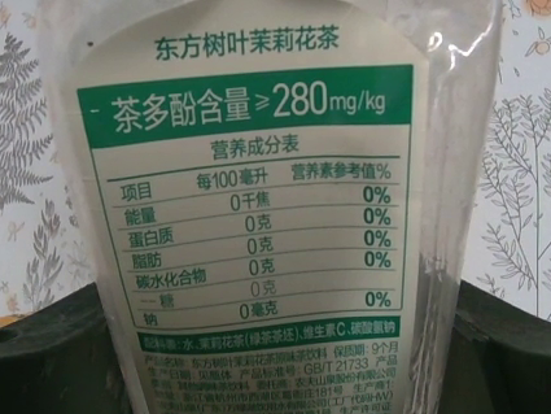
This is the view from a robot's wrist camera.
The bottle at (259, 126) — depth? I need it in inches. Approximately 2.5 in.
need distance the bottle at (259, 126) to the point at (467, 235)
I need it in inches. Just about 11.1 in.
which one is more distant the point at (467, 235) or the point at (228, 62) That's the point at (467, 235).
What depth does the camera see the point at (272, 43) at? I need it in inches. 2.3 in, roughly.
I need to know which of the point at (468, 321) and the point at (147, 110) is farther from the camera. It would be the point at (468, 321).
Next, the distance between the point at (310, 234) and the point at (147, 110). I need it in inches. Best guess: 1.0 in.
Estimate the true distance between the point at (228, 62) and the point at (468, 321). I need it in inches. About 2.2 in, straight-line.
